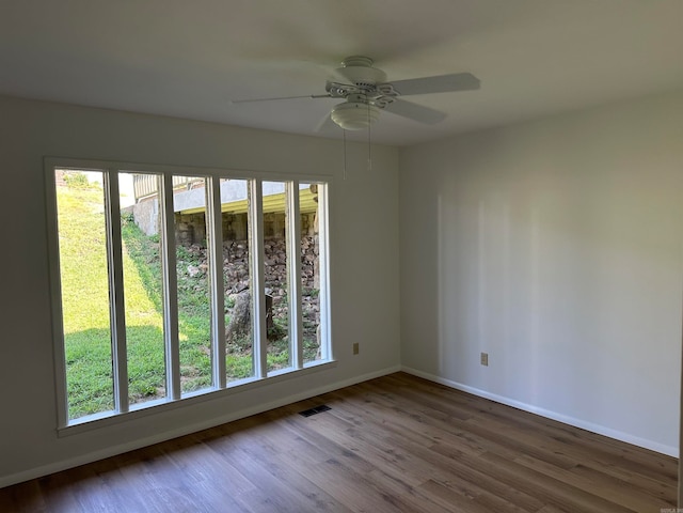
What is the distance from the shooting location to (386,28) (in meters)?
1.79

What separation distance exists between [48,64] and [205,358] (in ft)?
7.39

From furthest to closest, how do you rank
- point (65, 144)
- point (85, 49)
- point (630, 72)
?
point (65, 144)
point (630, 72)
point (85, 49)

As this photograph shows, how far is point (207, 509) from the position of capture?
2434mm

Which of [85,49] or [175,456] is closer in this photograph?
[85,49]

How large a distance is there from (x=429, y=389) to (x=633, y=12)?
3.32 metres

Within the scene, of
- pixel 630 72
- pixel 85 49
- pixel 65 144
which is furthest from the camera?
pixel 65 144

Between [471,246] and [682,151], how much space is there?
1661mm

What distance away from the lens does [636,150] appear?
9.70ft

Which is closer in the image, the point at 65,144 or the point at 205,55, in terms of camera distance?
the point at 205,55

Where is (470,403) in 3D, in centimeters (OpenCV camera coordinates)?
(111, 127, 383)

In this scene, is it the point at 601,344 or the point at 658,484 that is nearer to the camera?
the point at 658,484

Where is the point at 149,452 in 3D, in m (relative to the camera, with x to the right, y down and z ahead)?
(-1.33, 1.36, 3.06)

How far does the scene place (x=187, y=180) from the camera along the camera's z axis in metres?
3.40

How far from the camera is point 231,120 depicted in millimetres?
3312

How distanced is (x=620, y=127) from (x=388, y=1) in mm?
2246

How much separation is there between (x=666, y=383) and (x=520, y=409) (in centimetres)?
111

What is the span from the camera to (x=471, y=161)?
3.94m

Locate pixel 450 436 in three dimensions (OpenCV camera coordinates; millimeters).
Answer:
(797, 1310, 3221)

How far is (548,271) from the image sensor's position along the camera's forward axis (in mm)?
3453

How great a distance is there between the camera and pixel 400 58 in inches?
82.9

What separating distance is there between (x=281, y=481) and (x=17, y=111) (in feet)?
8.99

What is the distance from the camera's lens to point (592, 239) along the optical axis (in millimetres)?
3184
